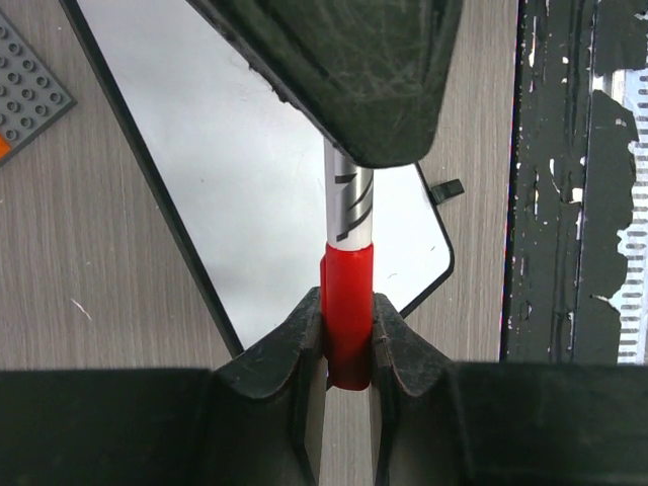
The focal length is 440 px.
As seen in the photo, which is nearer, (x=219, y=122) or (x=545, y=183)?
(x=219, y=122)

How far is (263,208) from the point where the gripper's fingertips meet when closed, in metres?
0.101

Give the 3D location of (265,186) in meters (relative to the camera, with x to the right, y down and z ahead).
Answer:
(-0.031, -0.030, 0.238)

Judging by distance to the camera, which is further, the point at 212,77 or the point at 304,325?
the point at 212,77

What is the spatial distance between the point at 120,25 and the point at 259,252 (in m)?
0.121

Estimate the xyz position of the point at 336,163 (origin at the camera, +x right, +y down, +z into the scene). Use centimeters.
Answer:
(0.3, -1.6, 8.6)

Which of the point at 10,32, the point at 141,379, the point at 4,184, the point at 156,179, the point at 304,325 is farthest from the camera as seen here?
the point at 4,184

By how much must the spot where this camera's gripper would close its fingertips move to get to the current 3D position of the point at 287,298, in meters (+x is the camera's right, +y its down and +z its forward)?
(-0.026, 0.010, 0.082)

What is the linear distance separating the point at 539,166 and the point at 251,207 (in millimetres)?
267

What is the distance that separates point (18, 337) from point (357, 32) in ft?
1.493

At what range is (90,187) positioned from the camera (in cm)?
38.5

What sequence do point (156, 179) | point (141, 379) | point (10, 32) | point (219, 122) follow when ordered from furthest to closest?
1. point (10, 32)
2. point (219, 122)
3. point (156, 179)
4. point (141, 379)

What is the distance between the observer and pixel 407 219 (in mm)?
323

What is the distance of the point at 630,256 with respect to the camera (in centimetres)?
36.9

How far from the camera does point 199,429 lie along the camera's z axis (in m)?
0.035

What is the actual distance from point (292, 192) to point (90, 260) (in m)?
0.237

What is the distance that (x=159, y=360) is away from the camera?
40.0 centimetres

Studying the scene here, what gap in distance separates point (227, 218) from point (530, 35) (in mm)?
306

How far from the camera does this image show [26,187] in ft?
1.271

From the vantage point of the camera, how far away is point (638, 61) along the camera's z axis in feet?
1.152

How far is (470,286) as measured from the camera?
1.251 feet

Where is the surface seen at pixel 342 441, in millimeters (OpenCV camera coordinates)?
(18, 184, 402)

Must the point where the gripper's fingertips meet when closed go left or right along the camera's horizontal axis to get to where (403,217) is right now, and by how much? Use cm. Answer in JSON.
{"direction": "right", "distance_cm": 5.1}

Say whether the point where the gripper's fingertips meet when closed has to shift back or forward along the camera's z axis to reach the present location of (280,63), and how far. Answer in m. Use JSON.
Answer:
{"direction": "back", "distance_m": 0.090}

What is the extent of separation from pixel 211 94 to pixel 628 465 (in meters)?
0.233

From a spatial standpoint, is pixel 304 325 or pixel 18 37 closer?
pixel 304 325

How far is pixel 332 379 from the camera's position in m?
0.115
